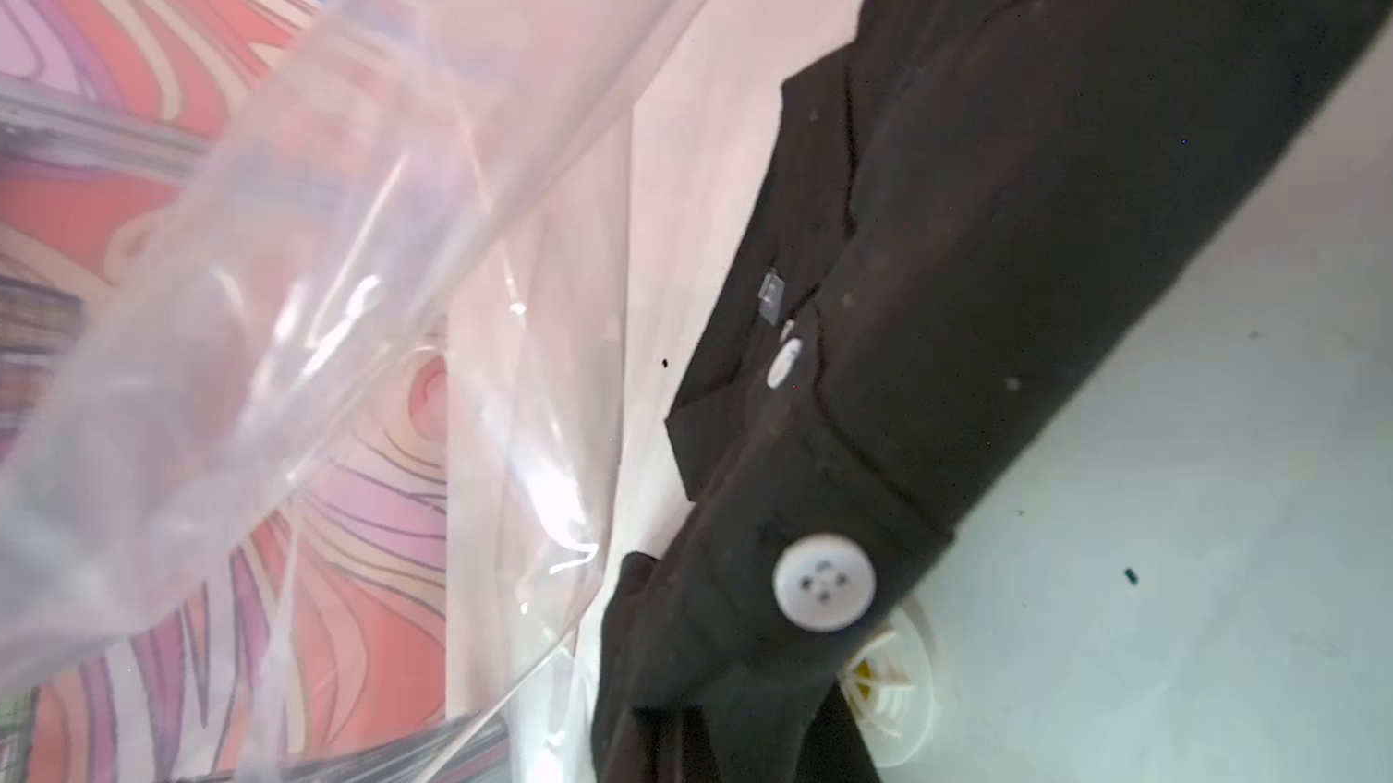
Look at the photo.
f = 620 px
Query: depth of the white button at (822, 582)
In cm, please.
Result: 7.0 centimeters, roughly.
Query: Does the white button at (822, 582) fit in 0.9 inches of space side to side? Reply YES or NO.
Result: YES
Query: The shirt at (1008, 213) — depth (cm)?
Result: The shirt at (1008, 213) sits about 5.7 centimeters away.
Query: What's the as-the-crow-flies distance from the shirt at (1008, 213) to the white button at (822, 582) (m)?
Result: My estimate is 0.040 meters.
